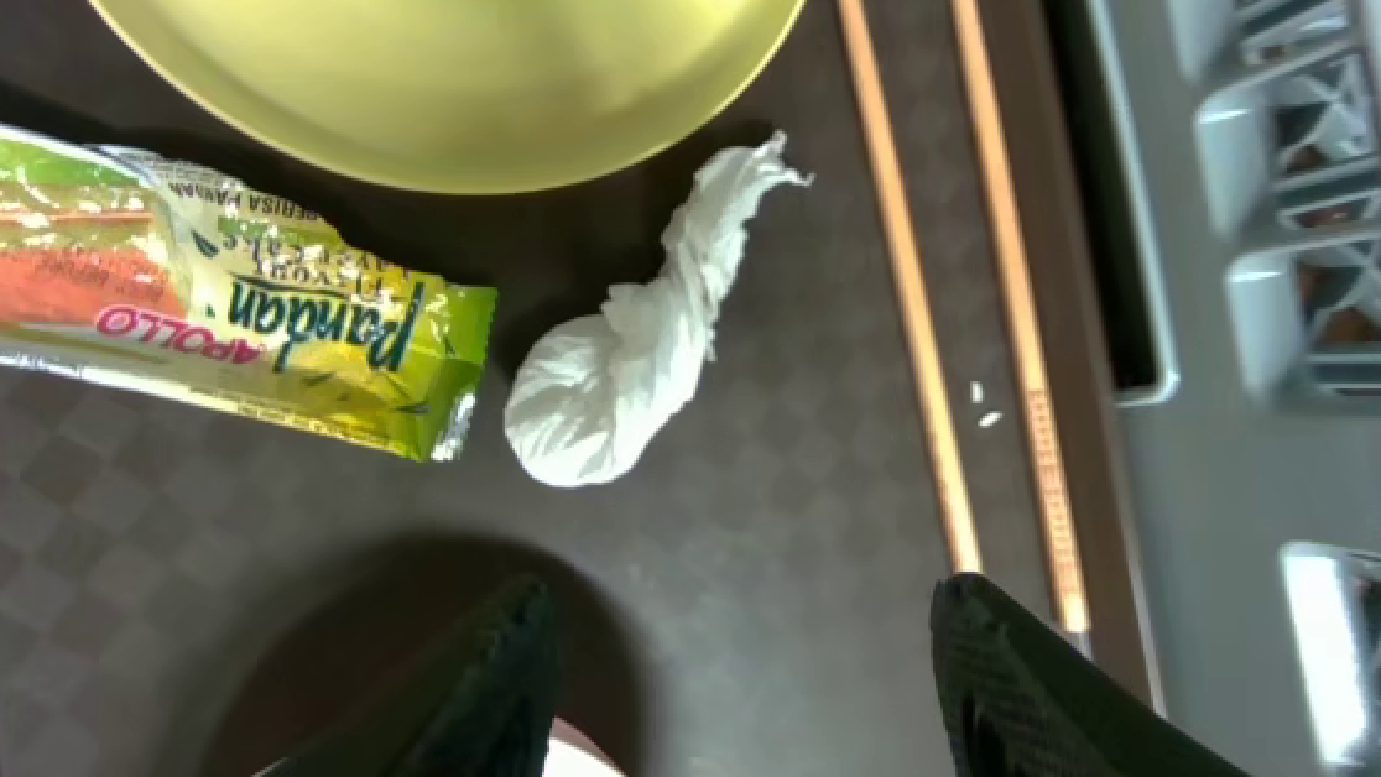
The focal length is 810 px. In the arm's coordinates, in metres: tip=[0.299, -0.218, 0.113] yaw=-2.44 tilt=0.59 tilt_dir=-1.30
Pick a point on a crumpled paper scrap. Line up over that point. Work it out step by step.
Crumpled paper scrap: pixel (622, 357)
Going straight down, the gripper lands at: (611, 495)
Offset right in the picture ≈ -0.002 m
Offset up in the picture ≈ 0.035 m
Picture right, in the arm's axes = (cos(yaw), sin(yaw)) = (cos(-2.44), sin(-2.44)) = (-0.764, -0.645)
Picture up, in the arm's axes = (-sin(yaw), cos(yaw)) = (0.645, -0.764)
Move = offset right * picture right + offset up * picture up = -0.002 * (-0.764, -0.645) + 0.035 * (0.645, -0.764) = (0.024, -0.025) m
New position = tip + move = (0.299, -0.218) + (0.024, -0.025) = (0.323, -0.243) m
Distance to move = sqrt(0.024^2 + (-0.025)^2) = 0.035 m
Lined up before moving (within 0.02 m)? 0.035 >= 0.02, so no
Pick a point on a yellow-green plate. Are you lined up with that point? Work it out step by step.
Yellow-green plate: pixel (436, 58)
Going straight down, the gripper lands at: (611, 495)
Offset right in the picture ≈ -0.047 m
Offset up in the picture ≈ 0.110 m
Picture right, in the arm's axes = (cos(yaw), sin(yaw)) = (cos(-2.44), sin(-2.44)) = (-0.764, -0.645)
Picture up, in the arm's axes = (-sin(yaw), cos(yaw)) = (0.645, -0.764)
Move = offset right * picture right + offset up * picture up = -0.047 * (-0.764, -0.645) + 0.110 * (0.645, -0.764) = (0.107, -0.054) m
New position = tip + move = (0.299, -0.218) + (0.107, -0.054) = (0.406, -0.272) m
Distance to move = sqrt(0.107^2 + (-0.054)^2) = 0.120 m
Lined up (within 0.02 m)? 0.120 >= 0.02, so no
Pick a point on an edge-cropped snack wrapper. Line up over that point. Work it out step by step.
Edge-cropped snack wrapper: pixel (214, 293)
Going straight down, the gripper lands at: (611, 495)
Offset right in the picture ≈ -0.093 m
Offset up in the picture ≈ 0.048 m
Picture right, in the arm's axes = (cos(yaw), sin(yaw)) = (cos(-2.44), sin(-2.44)) = (-0.764, -0.645)
Picture up, in the arm's axes = (-sin(yaw), cos(yaw)) = (0.645, -0.764)
Move = offset right * picture right + offset up * picture up = -0.093 * (-0.764, -0.645) + 0.048 * (0.645, -0.764) = (0.102, 0.023) m
New position = tip + move = (0.299, -0.218) + (0.102, 0.023) = (0.401, -0.195) m
Distance to move = sqrt(0.102^2 + 0.023^2) = 0.105 m
Lined up before moving (within 0.02 m)? 0.105 >= 0.02, so no
